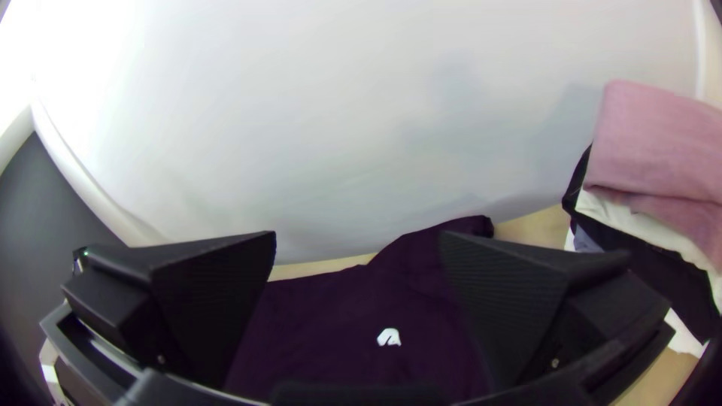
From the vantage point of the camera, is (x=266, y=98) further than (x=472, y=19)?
Yes

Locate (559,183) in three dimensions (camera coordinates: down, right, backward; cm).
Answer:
(2.0, 37.4, -38.4)

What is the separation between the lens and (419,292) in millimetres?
362

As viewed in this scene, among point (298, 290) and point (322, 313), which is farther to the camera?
point (298, 290)

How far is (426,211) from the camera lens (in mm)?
489

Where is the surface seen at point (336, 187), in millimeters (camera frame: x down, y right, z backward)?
(29, -47, -487)

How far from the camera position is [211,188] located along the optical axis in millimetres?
548

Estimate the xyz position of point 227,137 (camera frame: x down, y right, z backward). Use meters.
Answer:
(-0.065, -0.254, -0.441)

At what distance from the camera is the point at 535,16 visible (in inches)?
9.12

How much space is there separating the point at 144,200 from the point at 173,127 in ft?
1.460

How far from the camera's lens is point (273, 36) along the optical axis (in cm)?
30.6

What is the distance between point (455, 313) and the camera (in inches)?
11.96

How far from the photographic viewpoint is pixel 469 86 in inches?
12.64

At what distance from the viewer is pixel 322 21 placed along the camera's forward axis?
0.288 meters

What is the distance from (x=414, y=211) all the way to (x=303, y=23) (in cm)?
38.3

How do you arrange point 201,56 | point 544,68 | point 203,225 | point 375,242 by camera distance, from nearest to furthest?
point 544,68
point 201,56
point 375,242
point 203,225

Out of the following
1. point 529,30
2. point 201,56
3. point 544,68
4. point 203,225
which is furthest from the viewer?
point 203,225

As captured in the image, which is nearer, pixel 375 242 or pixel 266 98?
pixel 266 98

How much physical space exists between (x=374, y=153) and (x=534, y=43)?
0.995 ft

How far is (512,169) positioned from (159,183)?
84.9 centimetres

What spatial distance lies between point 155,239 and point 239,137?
2.815ft

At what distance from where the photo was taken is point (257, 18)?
0.287m

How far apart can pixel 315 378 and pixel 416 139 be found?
429 mm
